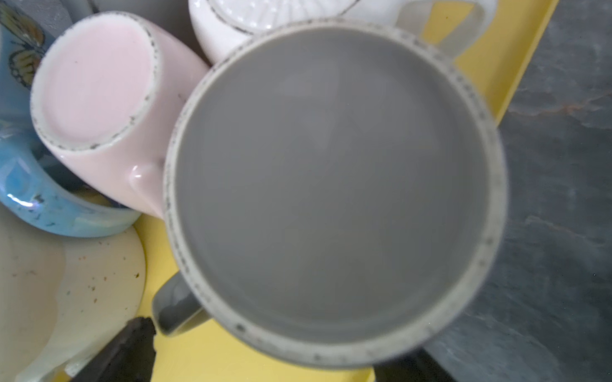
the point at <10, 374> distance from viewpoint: 100 millimeters
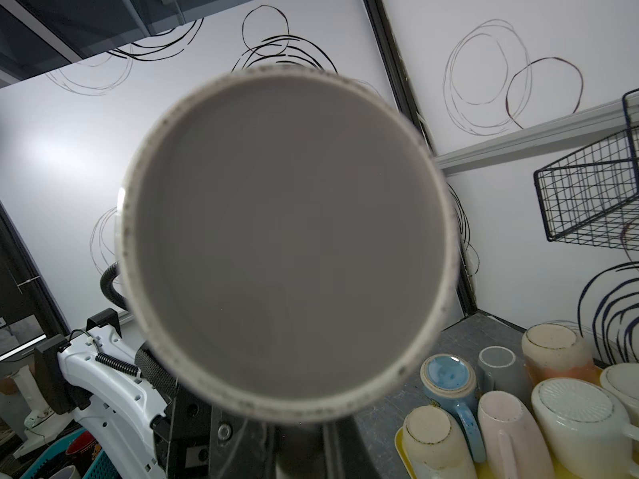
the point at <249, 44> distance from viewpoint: 664 millimeters
